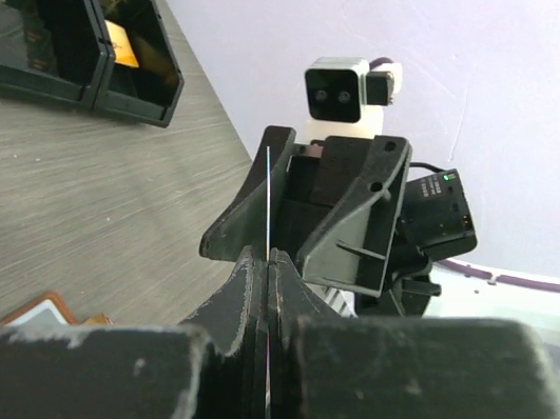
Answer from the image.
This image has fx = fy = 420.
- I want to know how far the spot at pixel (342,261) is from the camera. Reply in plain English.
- The distance from the camera to the spot at pixel (342,261) is 23 cm.
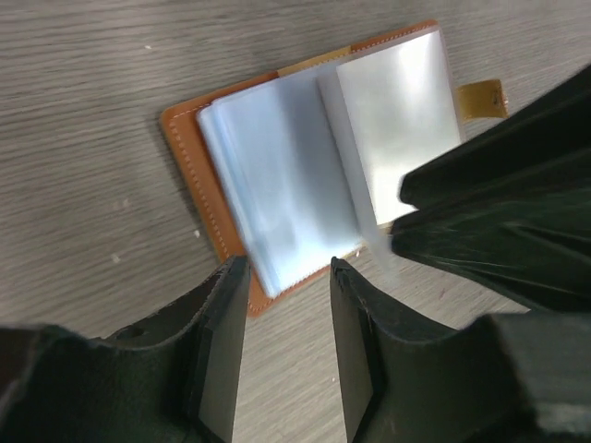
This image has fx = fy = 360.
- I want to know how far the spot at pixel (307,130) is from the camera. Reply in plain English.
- The distance from the camera to the spot at pixel (307,130) is 17 cm.
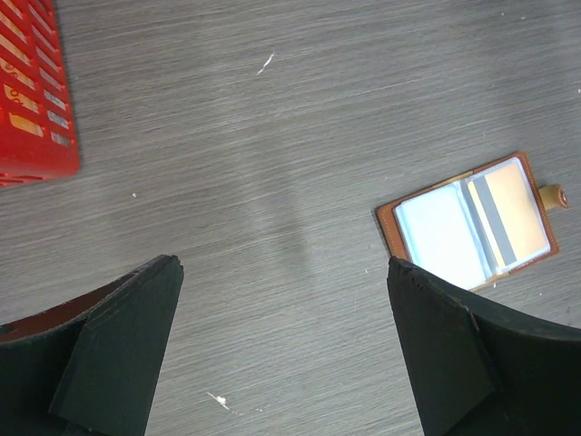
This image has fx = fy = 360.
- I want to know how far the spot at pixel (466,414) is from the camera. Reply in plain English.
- The distance from the camera to the spot at pixel (466,414) is 8 cm.
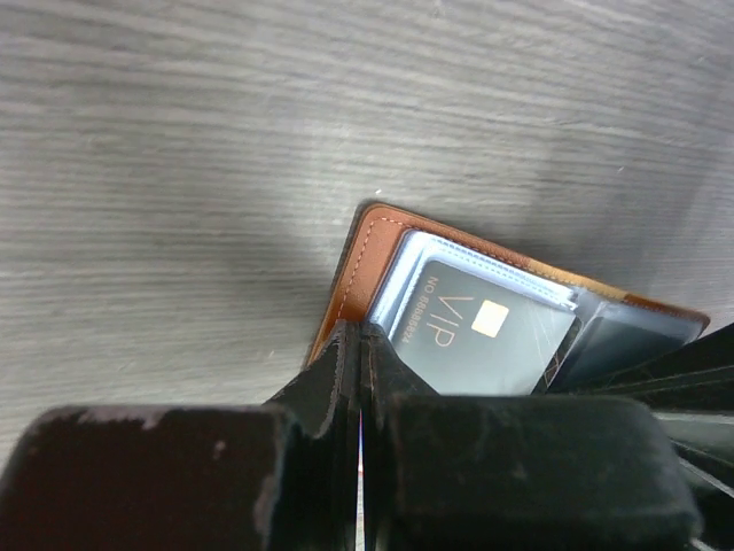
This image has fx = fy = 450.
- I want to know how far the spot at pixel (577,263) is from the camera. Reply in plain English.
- The distance from the camera to the spot at pixel (577,263) is 19 cm.
